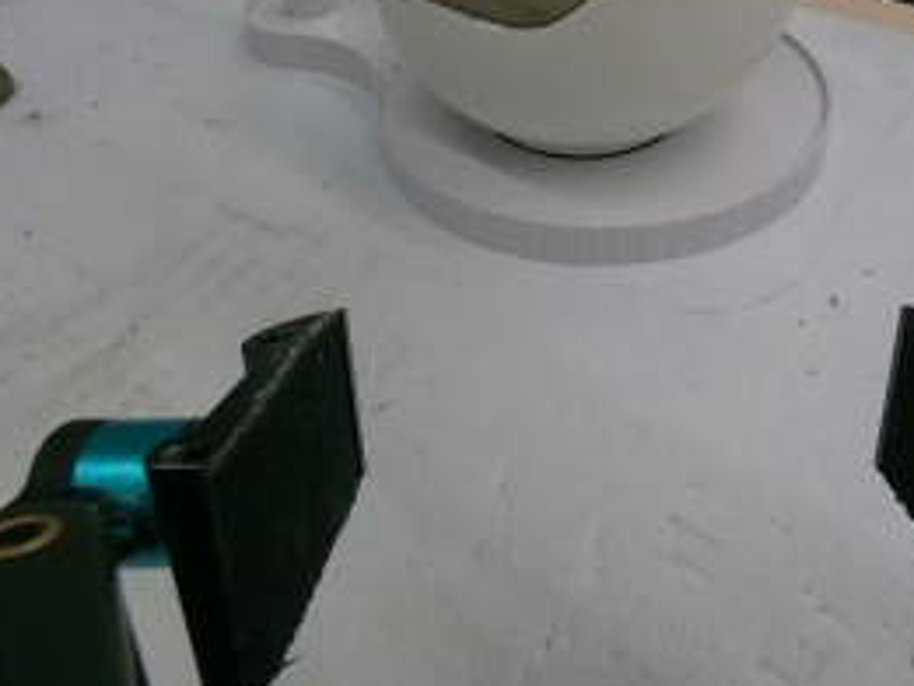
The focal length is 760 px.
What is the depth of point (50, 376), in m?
0.22
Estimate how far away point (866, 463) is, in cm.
19.1
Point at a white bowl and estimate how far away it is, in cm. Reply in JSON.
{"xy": [590, 47], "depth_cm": 19.9}
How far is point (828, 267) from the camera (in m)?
0.24
